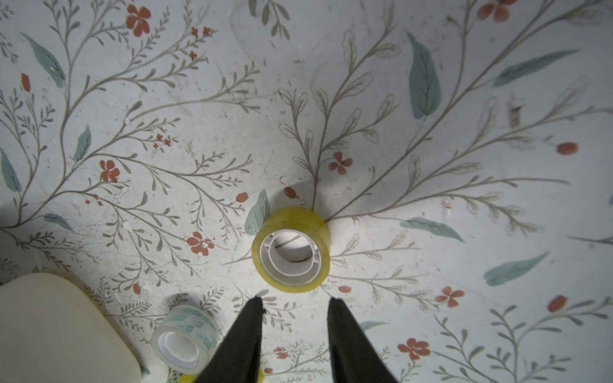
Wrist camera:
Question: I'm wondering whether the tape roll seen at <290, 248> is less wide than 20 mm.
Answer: no

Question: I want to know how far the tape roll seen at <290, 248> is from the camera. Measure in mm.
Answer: Roughly 141 mm.

